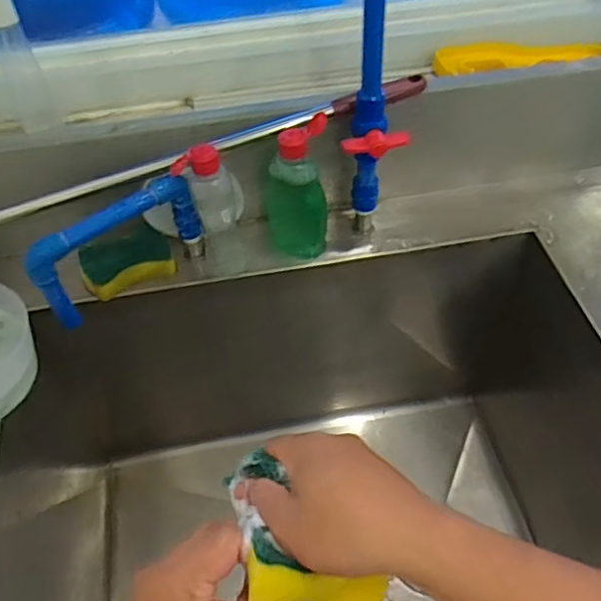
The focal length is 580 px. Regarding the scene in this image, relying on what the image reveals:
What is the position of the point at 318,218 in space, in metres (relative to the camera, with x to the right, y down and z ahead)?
(0.020, -0.091, 0.636)

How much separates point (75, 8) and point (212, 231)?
41.5 centimetres

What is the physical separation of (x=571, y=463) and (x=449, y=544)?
1.679 feet

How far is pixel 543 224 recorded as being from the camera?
695mm

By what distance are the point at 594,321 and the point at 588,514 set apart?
0.830 ft

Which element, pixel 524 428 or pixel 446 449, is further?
pixel 446 449

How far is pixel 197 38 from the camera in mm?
673

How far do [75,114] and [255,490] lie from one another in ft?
1.695

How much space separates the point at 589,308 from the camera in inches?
24.24

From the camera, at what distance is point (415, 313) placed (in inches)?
40.42

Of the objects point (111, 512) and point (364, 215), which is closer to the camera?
point (364, 215)

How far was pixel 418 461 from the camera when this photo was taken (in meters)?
0.908

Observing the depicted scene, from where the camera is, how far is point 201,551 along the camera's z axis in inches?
12.22

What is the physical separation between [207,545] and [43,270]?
33.8 cm

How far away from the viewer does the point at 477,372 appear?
0.875m

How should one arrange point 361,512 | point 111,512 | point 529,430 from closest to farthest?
1. point 361,512
2. point 529,430
3. point 111,512

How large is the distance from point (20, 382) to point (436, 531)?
1.470 feet

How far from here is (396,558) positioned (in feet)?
0.937

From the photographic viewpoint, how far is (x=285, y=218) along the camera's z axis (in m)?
0.647

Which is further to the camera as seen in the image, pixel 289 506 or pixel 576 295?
pixel 576 295

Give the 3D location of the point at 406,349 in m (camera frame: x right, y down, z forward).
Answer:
(0.196, 0.090, 1.071)

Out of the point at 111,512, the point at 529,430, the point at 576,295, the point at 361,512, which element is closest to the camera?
the point at 361,512

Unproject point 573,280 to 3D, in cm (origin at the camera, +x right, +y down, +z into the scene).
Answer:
(29.9, -2.2, 63.7)
